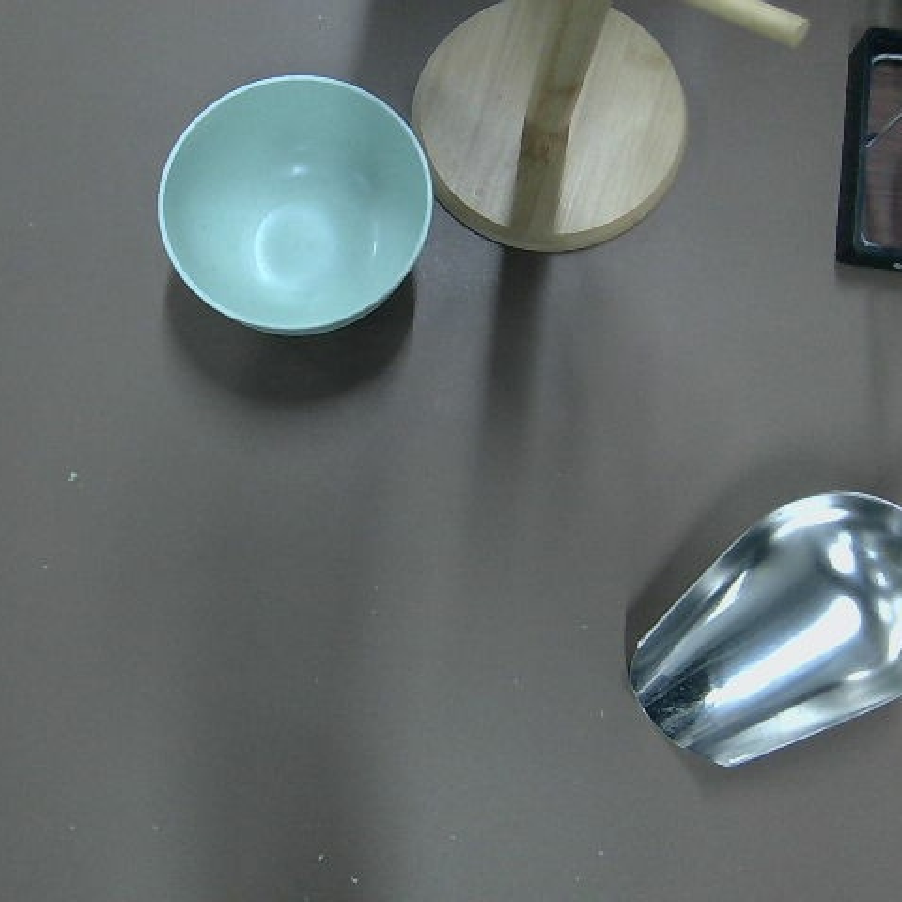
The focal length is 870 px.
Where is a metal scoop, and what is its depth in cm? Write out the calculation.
Position in the image: (799, 630)
Opposite edges: (758, 519), (845, 721)
Apparent span = sqrt((845 - 758)**2 + (721 - 519)**2) = 220 px
Real span ~ 9.9 cm
Distance = focal length * real span / apparent span = 870 * 9.9 / 220 = 39.1 cm
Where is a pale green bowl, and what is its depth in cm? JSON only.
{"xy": [294, 205], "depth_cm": 47.2}
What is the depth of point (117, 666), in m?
0.44
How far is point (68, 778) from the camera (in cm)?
43.0
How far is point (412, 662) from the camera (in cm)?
43.3
